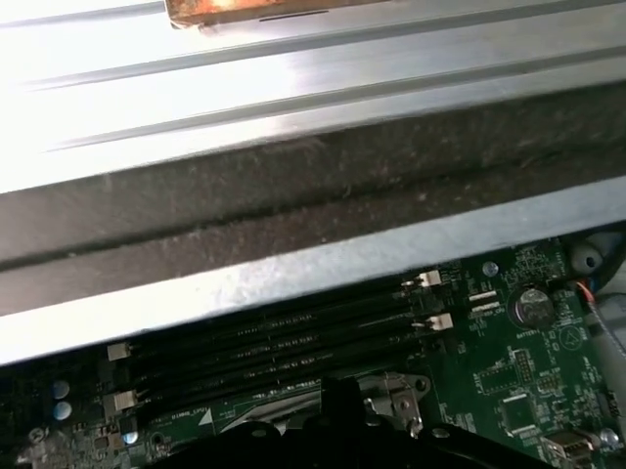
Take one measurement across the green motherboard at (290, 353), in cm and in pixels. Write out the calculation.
Real size ≈ 26.4 cm
Endpoints: (65, 353), (595, 353)
Size in pixels = 595 − 65 = 530 px
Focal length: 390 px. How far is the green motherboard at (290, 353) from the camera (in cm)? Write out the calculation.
Depth = focal length × real size ÷ size in pixels = 390 × 26.4 ÷ 530 = 19.4 cm
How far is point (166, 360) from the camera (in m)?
0.180
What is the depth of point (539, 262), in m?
0.206
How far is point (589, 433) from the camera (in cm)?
18.3
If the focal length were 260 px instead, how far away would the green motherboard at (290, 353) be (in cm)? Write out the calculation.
Depth = focal length × real size ÷ size in pixels = 260 × 26.4 ÷ 530 = 13.0 cm
